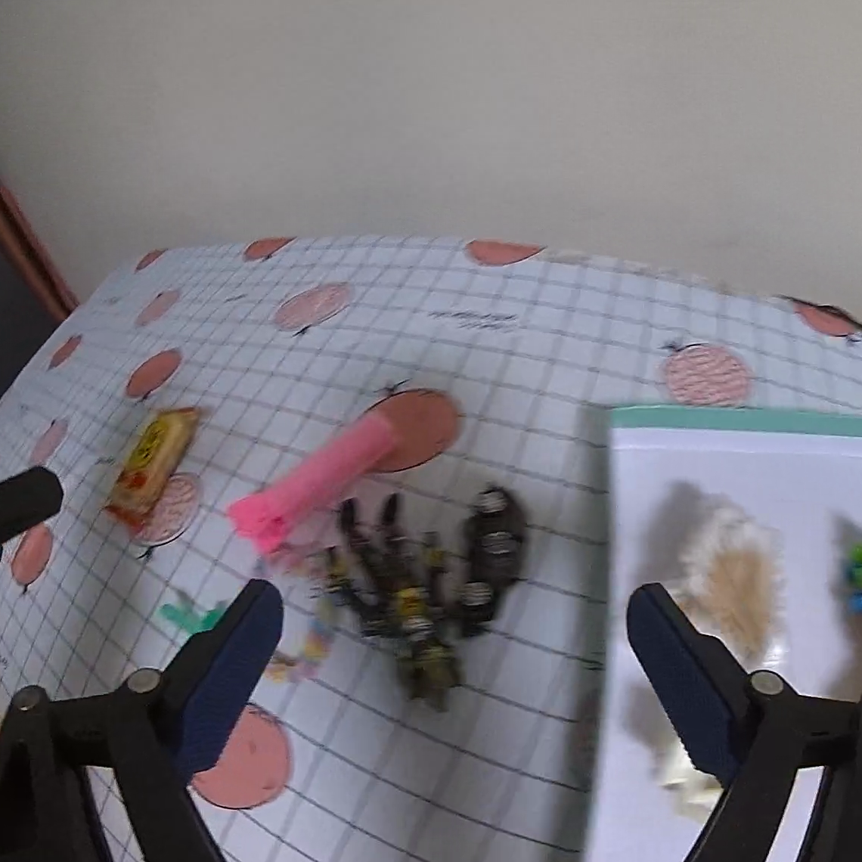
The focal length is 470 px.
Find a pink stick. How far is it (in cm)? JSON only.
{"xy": [263, 516], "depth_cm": 23.6}
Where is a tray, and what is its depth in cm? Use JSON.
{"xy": [818, 479], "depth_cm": 21.0}
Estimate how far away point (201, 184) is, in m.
0.530
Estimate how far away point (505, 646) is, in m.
0.203
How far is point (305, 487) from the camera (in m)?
0.248
